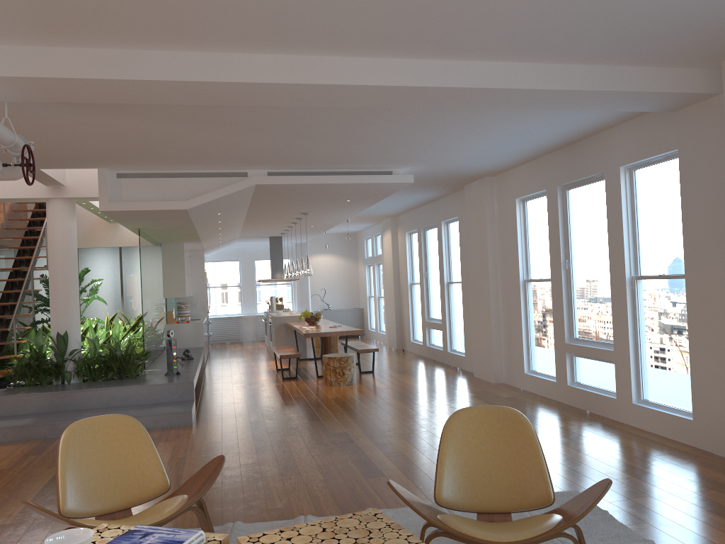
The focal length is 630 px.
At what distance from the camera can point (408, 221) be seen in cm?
1208

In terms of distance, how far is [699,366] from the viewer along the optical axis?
15.8ft

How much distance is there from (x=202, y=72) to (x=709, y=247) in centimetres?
378

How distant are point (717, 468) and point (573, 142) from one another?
3313 mm

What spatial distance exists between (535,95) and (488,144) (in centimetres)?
190

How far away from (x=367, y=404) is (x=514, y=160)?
3253 mm

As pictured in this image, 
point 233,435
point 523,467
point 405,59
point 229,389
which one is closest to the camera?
point 523,467

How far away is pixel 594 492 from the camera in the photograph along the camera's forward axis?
2622 millimetres

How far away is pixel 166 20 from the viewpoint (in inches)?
128

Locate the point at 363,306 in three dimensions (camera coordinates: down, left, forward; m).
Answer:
(0.89, -0.03, 16.26)

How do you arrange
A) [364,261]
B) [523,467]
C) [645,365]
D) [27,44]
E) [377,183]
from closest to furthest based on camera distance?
[523,467] < [27,44] < [645,365] < [377,183] < [364,261]

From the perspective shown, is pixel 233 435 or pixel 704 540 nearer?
pixel 704 540

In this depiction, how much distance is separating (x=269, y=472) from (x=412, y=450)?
120 centimetres

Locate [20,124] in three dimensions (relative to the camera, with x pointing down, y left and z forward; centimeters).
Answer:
(-111, 256, 471)

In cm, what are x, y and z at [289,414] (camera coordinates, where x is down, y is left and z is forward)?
(156, 80, 688)

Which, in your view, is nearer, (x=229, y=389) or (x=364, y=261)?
(x=229, y=389)

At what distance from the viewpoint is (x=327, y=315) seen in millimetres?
16046

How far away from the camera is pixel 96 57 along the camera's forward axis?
140 inches

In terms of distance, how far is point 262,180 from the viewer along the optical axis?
6869 mm

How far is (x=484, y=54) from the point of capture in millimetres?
3958

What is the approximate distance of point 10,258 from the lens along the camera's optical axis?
9272 millimetres

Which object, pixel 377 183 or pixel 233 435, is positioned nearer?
pixel 233 435

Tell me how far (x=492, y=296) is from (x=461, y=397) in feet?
4.99
